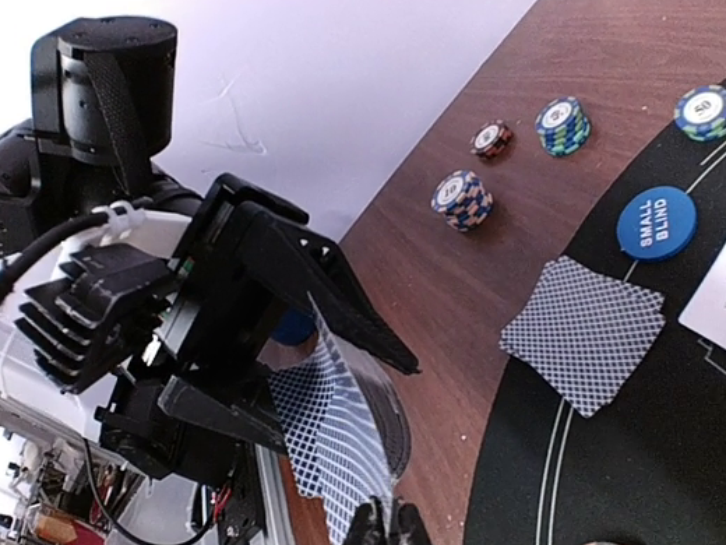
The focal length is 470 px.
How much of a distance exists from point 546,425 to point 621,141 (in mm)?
194

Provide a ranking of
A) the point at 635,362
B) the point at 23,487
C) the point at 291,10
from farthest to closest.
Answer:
the point at 23,487, the point at 291,10, the point at 635,362

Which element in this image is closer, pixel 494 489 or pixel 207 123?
pixel 494 489

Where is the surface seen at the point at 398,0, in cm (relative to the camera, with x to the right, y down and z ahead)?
(4.1, -33.0, 51.2)

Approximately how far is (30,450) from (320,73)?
13.396ft

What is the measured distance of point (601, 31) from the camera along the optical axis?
0.36m

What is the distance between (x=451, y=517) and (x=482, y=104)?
0.39 meters

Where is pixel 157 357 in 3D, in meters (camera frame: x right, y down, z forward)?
(-0.088, 0.036, 0.189)

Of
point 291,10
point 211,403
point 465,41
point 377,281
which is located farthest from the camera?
point 465,41

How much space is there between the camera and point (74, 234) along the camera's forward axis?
11.8 cm

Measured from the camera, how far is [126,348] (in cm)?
14.1

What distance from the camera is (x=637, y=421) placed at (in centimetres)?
18.2

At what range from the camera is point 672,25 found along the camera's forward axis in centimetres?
28.4

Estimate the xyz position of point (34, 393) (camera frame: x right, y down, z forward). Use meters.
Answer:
(-0.289, 0.106, 0.338)

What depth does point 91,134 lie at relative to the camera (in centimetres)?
18.4

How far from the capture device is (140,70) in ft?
0.57

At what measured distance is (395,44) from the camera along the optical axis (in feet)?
1.75

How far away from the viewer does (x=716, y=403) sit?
0.508 feet

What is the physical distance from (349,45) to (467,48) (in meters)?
0.15

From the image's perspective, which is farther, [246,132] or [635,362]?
[246,132]

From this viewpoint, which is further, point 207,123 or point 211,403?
point 207,123

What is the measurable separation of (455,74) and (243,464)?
1.703 feet

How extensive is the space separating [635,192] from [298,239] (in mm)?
201
